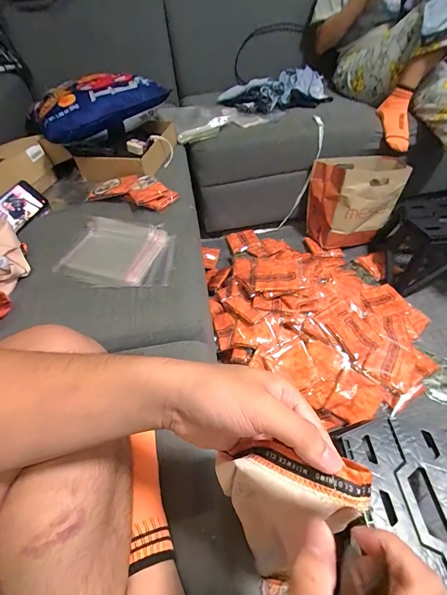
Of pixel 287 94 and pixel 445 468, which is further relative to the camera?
pixel 287 94

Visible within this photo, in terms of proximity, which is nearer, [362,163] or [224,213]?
[362,163]

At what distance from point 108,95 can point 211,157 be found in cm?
36.9

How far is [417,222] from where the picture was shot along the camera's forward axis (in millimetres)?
946

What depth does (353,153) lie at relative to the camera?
1096mm

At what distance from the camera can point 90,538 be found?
0.921 feet

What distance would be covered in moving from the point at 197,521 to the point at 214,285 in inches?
29.76

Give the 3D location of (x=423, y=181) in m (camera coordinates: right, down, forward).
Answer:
(0.800, -0.465, 1.236)

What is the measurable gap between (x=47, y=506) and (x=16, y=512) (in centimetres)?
2.7

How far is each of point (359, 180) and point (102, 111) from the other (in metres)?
0.828

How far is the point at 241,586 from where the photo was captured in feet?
1.102

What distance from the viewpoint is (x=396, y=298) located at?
3.307 ft

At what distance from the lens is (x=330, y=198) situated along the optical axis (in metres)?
1.091

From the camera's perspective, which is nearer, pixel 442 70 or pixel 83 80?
pixel 83 80

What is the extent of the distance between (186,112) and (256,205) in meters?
0.434

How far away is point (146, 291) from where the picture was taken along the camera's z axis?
0.609 m

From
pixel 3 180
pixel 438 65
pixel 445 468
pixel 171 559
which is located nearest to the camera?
pixel 171 559

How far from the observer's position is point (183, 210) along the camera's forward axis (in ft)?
2.594

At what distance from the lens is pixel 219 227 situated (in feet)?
4.330

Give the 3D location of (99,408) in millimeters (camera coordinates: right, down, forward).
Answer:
(-92, 82, 230)

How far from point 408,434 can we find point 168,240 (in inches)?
24.16

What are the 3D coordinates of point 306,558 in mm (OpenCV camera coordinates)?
(45, 144, 169)

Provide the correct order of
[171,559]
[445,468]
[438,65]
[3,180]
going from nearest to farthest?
[171,559], [445,468], [3,180], [438,65]
